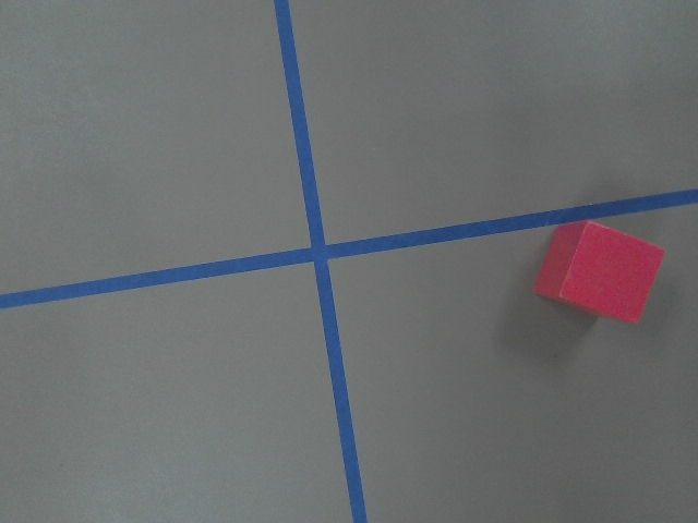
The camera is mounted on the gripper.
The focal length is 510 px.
Input: distance from camera to the point at (251, 282)?
a. 359 mm b. 554 mm c. 232 mm d. 150 mm
Output: a.
Input: distance from camera to the point at (230, 293)?
a. 359 mm b. 1019 mm c. 605 mm d. 1715 mm
Output: a.
Input: distance from camera to the point at (626, 483)?
a. 709 mm b. 1419 mm c. 2840 mm d. 354 mm
Output: d.
Input: distance from camera to the point at (266, 277)?
a. 627 mm b. 358 mm c. 1097 mm
Output: b.
Input: distance from camera to the point at (350, 104)?
a. 354 mm b. 588 mm
Output: a.
